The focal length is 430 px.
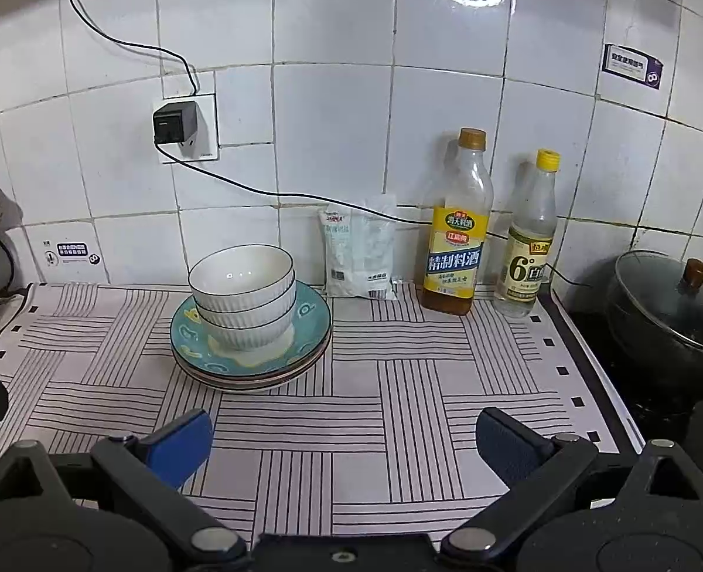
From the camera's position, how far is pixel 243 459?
1.335 feet

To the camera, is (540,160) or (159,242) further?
(159,242)

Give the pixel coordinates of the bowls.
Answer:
[243, 293]

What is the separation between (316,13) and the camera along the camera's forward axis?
453mm

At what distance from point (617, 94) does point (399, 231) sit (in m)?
0.398

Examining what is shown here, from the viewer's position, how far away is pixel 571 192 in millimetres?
586

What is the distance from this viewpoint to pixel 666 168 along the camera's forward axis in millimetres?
549

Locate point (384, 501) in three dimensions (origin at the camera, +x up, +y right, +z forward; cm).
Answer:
(-20.5, 3.3, 37.7)

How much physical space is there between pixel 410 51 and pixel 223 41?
0.234m

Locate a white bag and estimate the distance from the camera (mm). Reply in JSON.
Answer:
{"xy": [361, 247], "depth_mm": 594}

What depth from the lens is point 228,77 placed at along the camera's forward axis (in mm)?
493

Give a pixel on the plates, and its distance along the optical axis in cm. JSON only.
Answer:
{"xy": [314, 328], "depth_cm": 54.4}

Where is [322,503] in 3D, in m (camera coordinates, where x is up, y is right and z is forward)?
(-0.205, -0.026, 0.371)

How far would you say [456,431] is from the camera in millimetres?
454

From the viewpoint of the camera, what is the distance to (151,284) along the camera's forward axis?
65.5 cm

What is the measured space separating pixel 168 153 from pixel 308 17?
0.861 feet

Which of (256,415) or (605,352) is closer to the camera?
(256,415)

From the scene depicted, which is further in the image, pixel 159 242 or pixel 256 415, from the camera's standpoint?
pixel 159 242

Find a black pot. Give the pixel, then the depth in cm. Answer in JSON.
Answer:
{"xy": [680, 312], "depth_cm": 46.8}

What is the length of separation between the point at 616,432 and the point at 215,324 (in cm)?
50.4

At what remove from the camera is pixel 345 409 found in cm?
47.6
